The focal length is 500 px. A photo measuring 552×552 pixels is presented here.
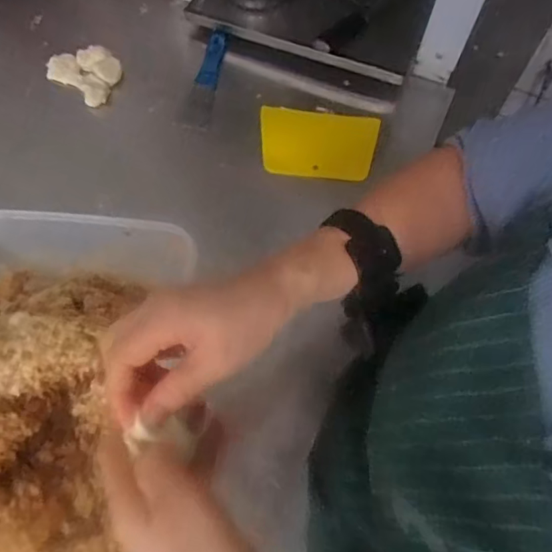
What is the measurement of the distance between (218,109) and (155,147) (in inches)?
4.19

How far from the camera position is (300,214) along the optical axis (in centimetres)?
65.9

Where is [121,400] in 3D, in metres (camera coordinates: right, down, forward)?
(-0.094, 0.075, 0.307)

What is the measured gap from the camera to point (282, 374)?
1.888 feet

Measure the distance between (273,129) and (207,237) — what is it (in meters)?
0.174

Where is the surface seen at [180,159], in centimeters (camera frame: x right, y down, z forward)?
(-12.8, -15.6, 66.9)

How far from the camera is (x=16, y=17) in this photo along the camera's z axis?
774 millimetres

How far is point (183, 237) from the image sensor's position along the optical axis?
47.3 centimetres

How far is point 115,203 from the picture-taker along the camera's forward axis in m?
0.642

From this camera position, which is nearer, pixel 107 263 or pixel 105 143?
pixel 107 263

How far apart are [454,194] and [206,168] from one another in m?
0.383

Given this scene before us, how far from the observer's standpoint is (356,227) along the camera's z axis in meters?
0.359

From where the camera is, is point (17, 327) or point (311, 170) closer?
point (17, 327)

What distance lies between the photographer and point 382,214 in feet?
1.184

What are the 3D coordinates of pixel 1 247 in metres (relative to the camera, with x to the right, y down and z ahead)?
(-0.279, -0.029, 0.507)

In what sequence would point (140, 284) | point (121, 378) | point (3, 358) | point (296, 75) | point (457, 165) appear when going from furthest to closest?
point (296, 75), point (140, 284), point (3, 358), point (457, 165), point (121, 378)

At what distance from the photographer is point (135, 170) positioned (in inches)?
26.19

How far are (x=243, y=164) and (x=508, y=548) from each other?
533 millimetres

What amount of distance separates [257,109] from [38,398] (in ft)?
1.516

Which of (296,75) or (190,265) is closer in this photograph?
(190,265)

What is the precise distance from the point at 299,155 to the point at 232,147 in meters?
0.092

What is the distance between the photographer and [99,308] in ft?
1.775

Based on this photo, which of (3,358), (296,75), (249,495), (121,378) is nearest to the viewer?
(121,378)
